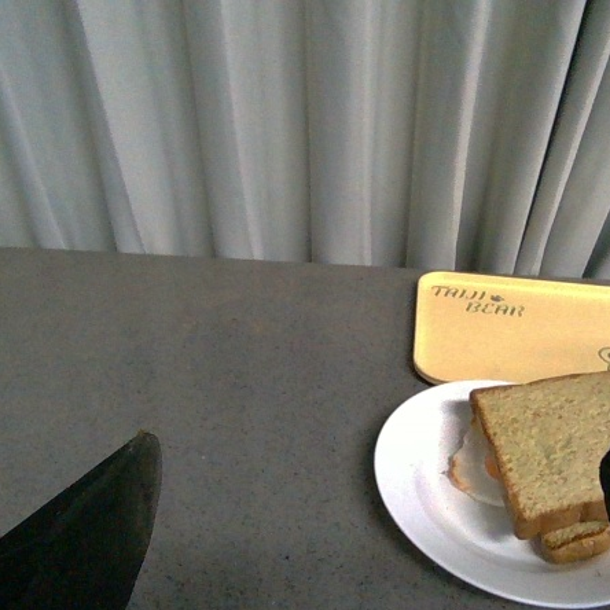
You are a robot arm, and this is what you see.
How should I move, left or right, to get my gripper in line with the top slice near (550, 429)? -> right
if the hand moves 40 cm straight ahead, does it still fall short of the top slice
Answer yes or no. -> No.
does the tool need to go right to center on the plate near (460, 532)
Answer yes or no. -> Yes.
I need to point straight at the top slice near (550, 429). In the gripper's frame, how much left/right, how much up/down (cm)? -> 14.2 right; 16.9 down
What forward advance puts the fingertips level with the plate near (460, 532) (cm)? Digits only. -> 17.4
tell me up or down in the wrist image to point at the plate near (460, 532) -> down
